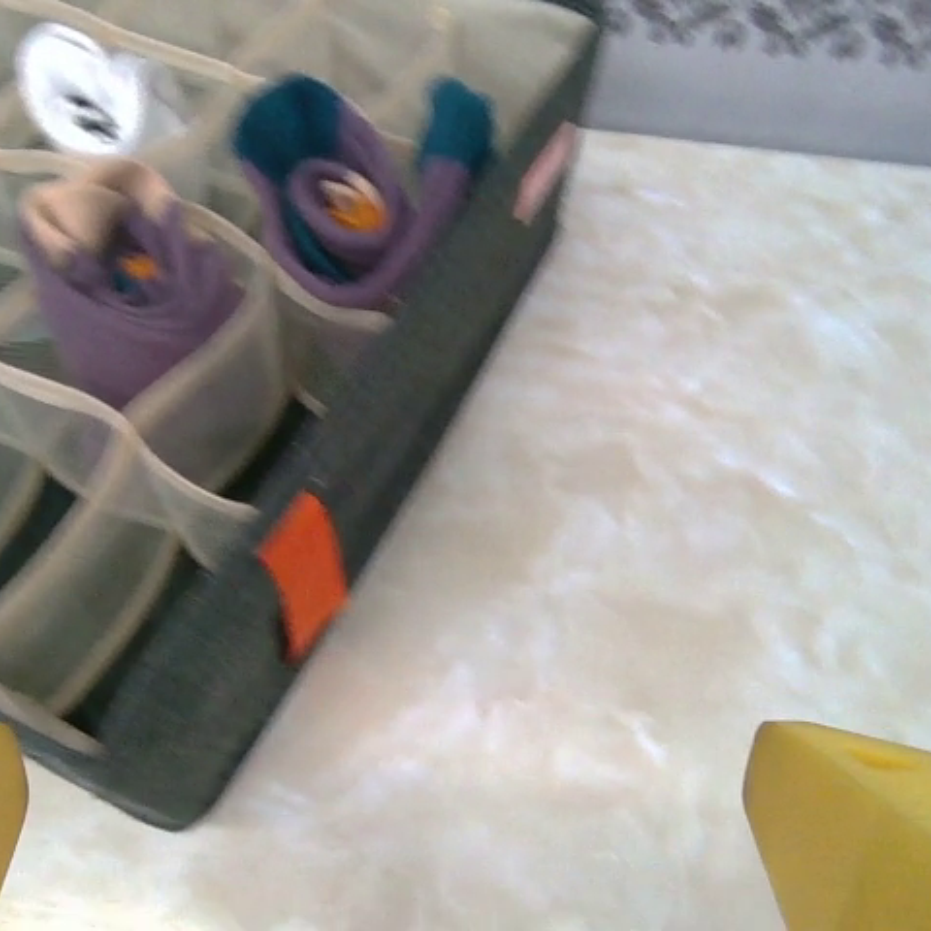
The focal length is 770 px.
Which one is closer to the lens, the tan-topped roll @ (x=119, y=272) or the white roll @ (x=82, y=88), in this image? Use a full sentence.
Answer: In this photo, of the tan-topped roll @ (x=119, y=272) and the white roll @ (x=82, y=88), the one closer to the camera is the tan-topped roll.
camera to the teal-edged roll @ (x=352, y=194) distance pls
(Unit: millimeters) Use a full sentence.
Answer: From the viewpoint of this photo, the teal-edged roll @ (x=352, y=194) is 255 millimeters away.
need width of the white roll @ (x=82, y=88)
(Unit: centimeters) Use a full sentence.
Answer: The white roll @ (x=82, y=88) is roughly 4.1 centimeters across.
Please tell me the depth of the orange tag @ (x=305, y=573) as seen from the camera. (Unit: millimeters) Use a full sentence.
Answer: The distance between the lens and the orange tag @ (x=305, y=573) is 201 millimeters.
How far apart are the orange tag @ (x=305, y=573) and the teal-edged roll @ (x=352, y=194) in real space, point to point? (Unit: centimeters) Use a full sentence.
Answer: The segment joining the orange tag @ (x=305, y=573) and the teal-edged roll @ (x=352, y=194) has a length of 13.1 centimeters.
